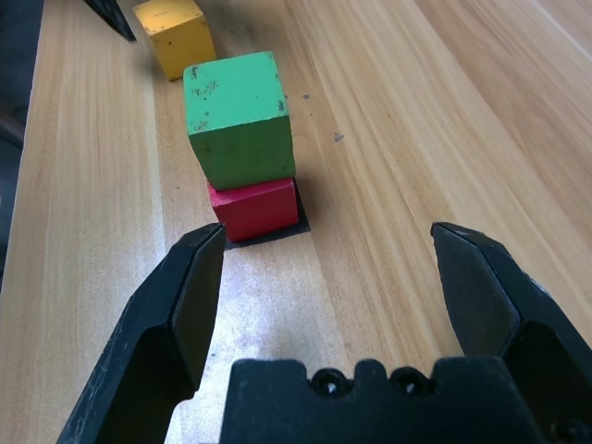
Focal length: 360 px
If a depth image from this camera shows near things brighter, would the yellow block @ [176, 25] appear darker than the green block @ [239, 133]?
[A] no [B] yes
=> B
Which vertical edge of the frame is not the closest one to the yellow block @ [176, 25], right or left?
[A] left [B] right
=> B
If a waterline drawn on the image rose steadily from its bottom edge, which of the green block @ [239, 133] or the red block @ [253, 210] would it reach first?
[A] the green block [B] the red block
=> B
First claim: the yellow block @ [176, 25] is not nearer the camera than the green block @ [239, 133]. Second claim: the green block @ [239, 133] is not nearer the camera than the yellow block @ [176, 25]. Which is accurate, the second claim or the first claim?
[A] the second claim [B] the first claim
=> B
